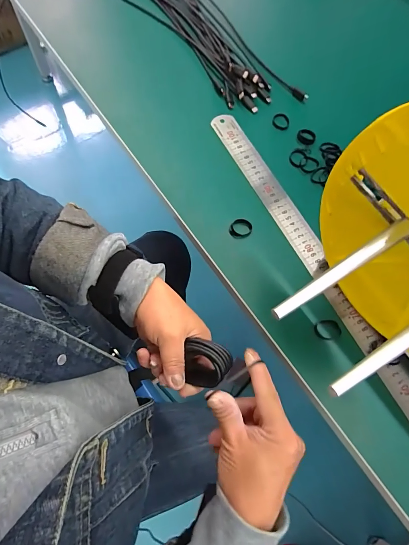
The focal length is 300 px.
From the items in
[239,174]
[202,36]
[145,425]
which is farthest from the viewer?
[202,36]

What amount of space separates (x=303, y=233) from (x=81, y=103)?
1668 mm

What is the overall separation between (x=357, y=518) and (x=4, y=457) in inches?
47.63

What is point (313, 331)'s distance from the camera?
1.181 ft

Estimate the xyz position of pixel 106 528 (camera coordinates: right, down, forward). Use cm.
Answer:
(-6.7, 17.6, 18.0)

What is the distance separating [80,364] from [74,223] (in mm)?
140

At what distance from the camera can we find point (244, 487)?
0.205 m

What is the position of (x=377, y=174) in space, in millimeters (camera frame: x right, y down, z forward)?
(119, -63, 226)

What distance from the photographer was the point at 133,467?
232 mm

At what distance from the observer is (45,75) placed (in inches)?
63.89

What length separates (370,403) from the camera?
342mm

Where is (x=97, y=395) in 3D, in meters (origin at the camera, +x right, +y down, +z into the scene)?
(-0.102, 0.121, 0.267)

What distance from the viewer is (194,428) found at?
47.4cm

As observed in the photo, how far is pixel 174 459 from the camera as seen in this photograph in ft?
1.394

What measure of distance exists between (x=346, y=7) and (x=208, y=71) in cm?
34.4

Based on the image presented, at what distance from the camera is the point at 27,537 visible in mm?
118

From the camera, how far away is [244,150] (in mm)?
460

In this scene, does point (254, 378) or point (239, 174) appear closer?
point (254, 378)

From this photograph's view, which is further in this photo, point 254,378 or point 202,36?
point 202,36

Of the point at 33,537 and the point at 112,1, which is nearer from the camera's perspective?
the point at 33,537

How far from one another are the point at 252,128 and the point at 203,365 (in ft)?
1.203

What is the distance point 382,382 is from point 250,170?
12.52 inches

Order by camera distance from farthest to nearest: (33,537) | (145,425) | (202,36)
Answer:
(202,36)
(145,425)
(33,537)
